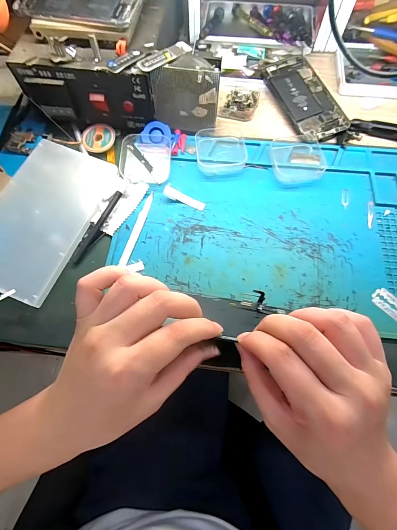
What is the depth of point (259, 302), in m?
0.271
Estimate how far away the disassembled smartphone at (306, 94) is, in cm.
39.5
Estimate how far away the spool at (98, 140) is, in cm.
37.0
